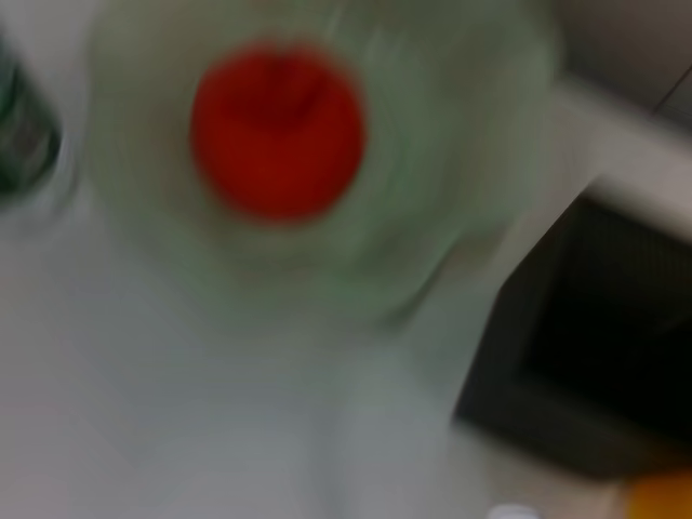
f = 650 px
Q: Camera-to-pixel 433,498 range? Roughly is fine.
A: 30 centimetres
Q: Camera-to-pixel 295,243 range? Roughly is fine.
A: 33 centimetres
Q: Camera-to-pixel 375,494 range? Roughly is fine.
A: 30 centimetres
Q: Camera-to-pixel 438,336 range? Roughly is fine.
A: 32 centimetres
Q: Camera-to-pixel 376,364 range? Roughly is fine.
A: 31 centimetres
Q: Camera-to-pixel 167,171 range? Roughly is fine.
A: 34 centimetres
